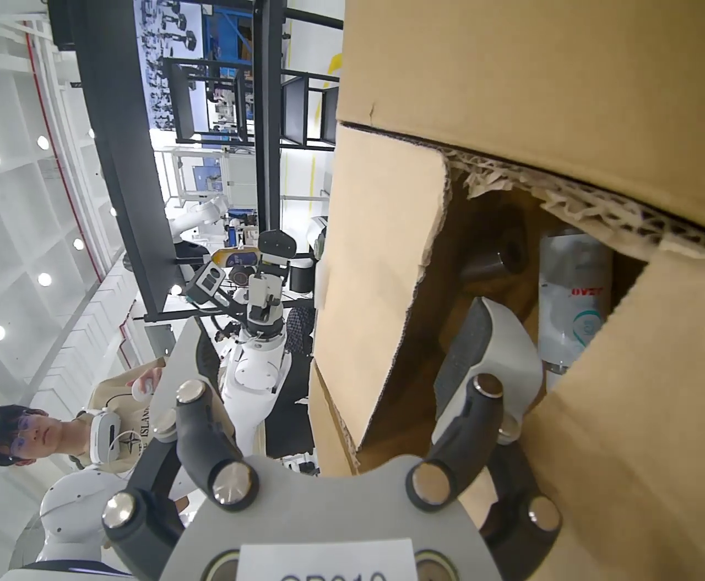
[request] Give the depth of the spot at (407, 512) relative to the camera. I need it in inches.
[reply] about 2.1 in
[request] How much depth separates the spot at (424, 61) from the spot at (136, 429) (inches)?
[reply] about 27.7 in
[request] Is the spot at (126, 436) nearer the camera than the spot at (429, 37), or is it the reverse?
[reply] the spot at (429, 37)
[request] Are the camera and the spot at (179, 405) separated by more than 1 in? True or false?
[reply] true
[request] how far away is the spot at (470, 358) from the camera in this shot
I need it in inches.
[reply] about 3.2 in
